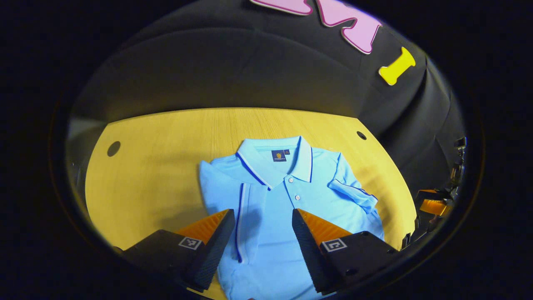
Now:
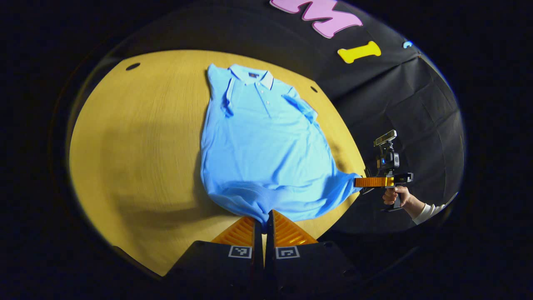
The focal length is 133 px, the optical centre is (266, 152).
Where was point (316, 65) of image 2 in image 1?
[358, 98]
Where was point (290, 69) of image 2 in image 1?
[327, 112]
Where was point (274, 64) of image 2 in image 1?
[305, 110]
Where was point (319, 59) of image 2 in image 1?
[361, 90]
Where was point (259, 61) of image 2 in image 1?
[284, 111]
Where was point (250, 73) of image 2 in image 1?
[274, 153]
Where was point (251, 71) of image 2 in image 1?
[275, 146]
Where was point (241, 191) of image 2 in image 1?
out of view
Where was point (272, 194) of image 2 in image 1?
out of view
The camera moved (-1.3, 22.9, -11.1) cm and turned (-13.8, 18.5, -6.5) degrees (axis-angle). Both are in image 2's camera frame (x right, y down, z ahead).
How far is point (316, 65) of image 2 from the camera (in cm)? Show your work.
Match in image 1: (358, 98)
Lens distortion: too large to triangulate
Depth by eye ~ 52.3 cm
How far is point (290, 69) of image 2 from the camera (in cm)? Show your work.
Match in image 1: (327, 112)
Lens distortion: too large to triangulate
Depth by eye ~ 57.0 cm
